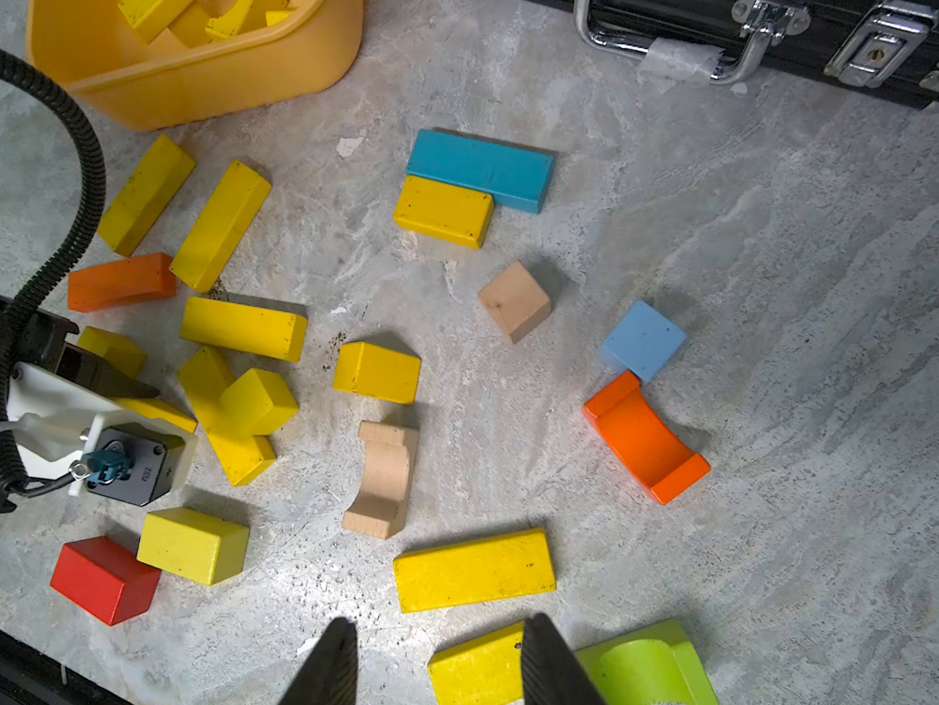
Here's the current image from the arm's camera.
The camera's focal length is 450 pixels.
To put a marker next to the short yellow brick @ x=194, y=545 on the side farthest from the longer yellow brick @ x=499, y=567, should it go on the right or left of the short yellow brick @ x=194, y=545 in the photo?
a. left b. right
-> a
Which direction should a lid resting on the short yellow brick @ x=194, y=545 be shifted in the image to cover the bare wooden block @ x=375, y=514 instead, left or right?
a. left b. right
-> b
